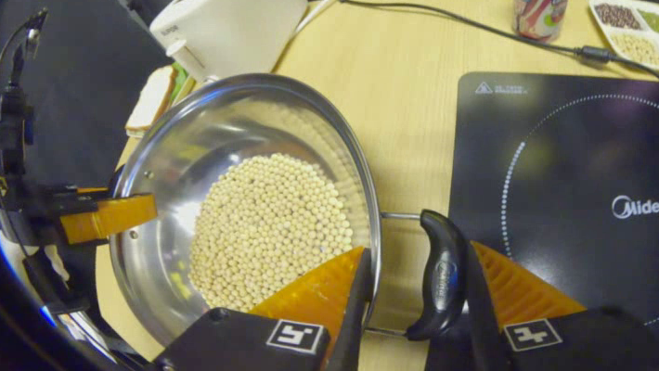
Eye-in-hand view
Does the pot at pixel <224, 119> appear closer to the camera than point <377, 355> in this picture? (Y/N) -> N
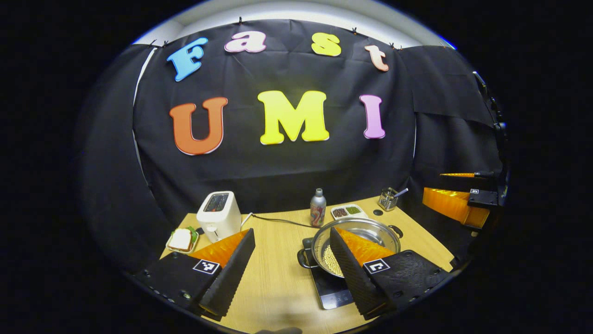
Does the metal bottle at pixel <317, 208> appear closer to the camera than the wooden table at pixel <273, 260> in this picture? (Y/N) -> N
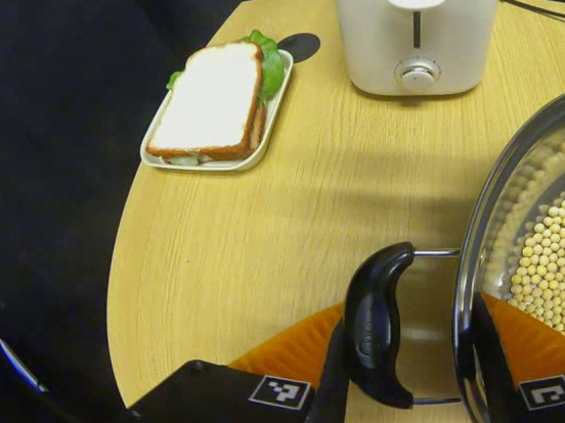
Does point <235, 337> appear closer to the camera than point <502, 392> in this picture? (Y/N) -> N
